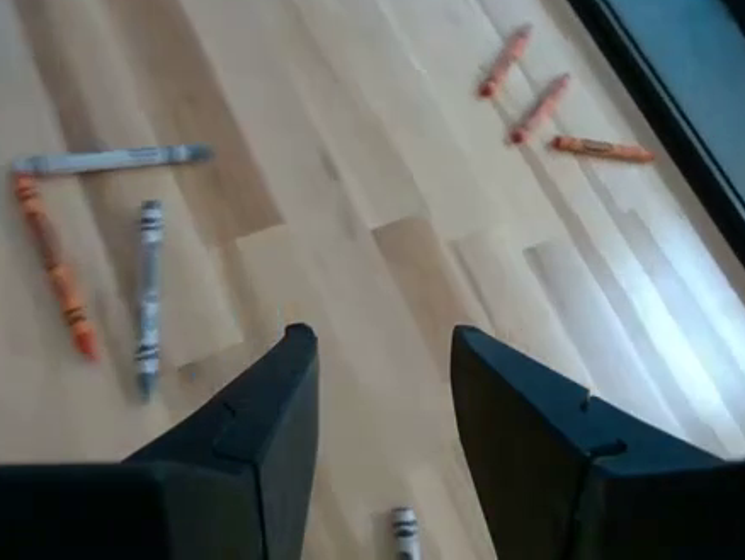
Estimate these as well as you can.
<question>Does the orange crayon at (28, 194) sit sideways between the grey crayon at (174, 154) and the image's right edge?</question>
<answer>no</answer>
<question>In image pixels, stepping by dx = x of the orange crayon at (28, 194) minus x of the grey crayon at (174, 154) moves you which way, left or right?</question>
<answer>left</answer>
